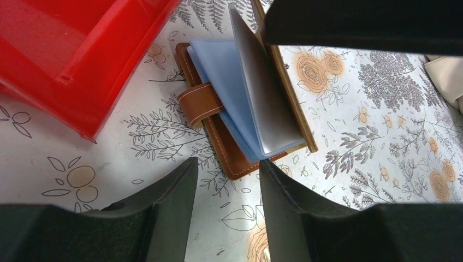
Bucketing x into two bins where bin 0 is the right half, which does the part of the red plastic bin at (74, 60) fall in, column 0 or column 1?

column 1

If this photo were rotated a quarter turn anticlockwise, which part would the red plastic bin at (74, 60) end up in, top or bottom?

bottom

